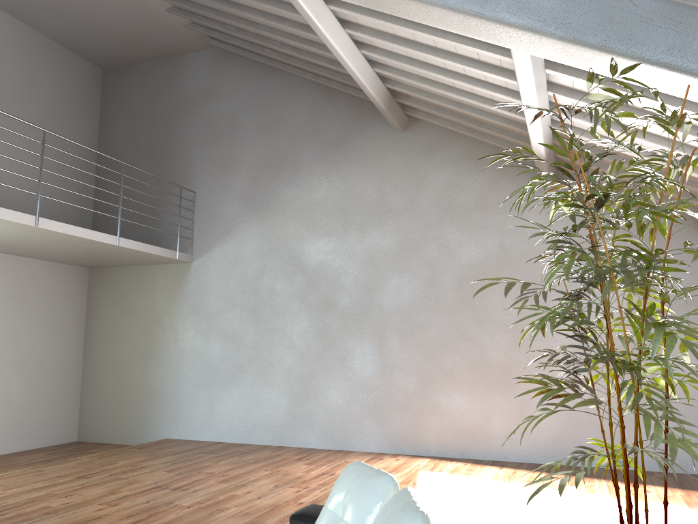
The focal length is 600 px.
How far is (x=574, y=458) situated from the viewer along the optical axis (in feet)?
8.11

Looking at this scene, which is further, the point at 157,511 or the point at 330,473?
the point at 330,473

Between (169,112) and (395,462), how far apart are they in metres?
6.17

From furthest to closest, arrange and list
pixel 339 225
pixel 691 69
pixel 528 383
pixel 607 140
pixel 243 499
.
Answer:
pixel 339 225 > pixel 528 383 > pixel 243 499 > pixel 691 69 > pixel 607 140

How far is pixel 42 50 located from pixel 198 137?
2532 mm

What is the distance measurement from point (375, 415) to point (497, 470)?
170cm

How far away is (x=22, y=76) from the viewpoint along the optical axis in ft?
27.8

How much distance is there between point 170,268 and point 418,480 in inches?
195

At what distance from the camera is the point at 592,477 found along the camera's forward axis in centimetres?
610

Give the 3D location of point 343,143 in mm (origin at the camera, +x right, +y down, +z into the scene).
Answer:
(-70, -1610, 8227)

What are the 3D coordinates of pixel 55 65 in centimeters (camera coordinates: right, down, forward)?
(-438, -293, 903)

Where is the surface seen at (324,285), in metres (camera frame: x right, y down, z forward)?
(-0.32, 0.31, 8.03)

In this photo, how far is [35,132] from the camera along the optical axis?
8624 millimetres

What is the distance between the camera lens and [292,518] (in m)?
2.76

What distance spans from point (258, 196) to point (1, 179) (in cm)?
339

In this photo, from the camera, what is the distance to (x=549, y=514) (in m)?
4.71

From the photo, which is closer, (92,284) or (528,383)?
(528,383)

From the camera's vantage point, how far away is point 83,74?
9.55 metres

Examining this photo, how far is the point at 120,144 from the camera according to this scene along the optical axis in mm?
9605

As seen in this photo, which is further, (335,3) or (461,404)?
(461,404)

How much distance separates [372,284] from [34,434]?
5.16 metres

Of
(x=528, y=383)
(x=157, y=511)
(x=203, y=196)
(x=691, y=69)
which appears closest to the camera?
(x=691, y=69)

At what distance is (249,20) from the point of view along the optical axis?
280 inches
